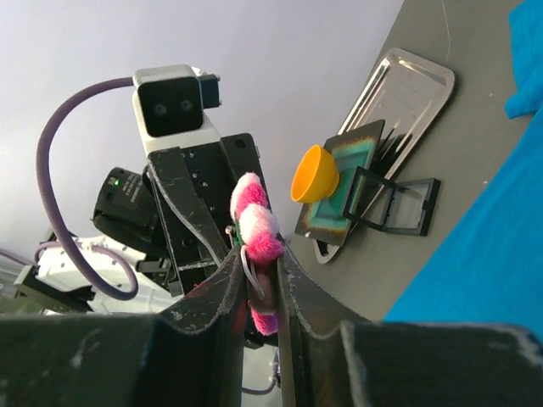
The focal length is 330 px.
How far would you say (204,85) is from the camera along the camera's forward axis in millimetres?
233

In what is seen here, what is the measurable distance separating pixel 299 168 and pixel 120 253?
1.264 feet

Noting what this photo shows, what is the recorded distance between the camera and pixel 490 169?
1.069ft

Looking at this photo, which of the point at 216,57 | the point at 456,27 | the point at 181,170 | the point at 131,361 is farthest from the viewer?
the point at 216,57

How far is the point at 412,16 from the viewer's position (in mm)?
598

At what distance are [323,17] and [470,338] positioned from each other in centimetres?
77.8

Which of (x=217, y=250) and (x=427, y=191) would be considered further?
(x=427, y=191)

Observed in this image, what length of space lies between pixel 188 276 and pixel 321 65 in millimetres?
641

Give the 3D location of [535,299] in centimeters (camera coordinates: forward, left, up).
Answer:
(24.8, -20.0, -7.1)

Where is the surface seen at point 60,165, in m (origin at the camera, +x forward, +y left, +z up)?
(0.718, 0.460, 0.089)

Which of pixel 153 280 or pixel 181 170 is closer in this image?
pixel 181 170

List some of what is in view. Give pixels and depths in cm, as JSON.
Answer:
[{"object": "orange round cup", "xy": [314, 175], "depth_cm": 56.5}, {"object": "blue T-shirt garment", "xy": [483, 271], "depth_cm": 29.5}, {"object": "brooch", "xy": [254, 223], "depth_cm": 12.8}, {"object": "metal tray", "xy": [407, 85], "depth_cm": 52.4}]

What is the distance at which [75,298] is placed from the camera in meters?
0.468

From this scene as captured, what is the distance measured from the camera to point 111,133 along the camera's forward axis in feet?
2.326

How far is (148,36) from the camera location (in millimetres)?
657

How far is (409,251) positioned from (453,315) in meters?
0.097

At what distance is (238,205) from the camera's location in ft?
0.455

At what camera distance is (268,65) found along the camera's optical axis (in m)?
0.707
